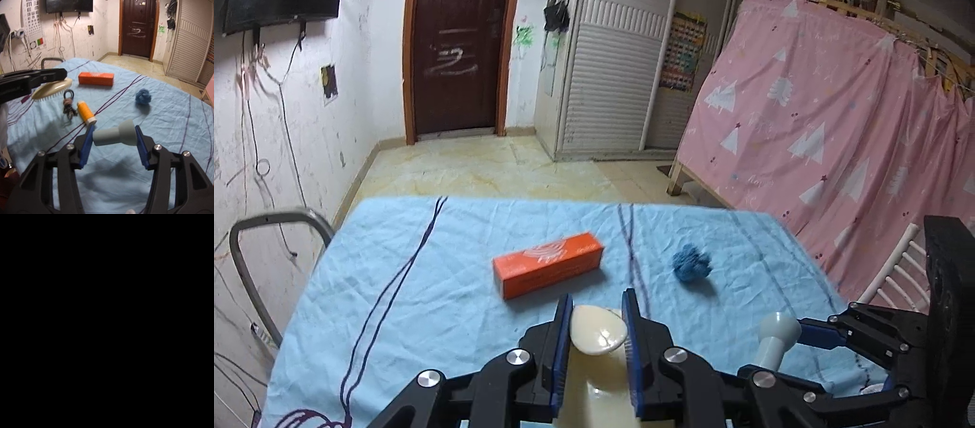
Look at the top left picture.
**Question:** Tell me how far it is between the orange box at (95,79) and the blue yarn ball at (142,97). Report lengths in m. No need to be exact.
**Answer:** 0.12

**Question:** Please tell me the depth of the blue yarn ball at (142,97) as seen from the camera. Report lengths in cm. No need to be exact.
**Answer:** 19

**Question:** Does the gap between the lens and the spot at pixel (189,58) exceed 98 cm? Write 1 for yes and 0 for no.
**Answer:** 1

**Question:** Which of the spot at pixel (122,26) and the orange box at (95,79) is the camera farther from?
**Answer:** spot at pixel (122,26)

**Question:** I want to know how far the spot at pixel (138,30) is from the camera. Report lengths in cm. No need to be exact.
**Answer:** 180

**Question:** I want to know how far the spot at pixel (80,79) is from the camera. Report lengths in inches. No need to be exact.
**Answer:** 10

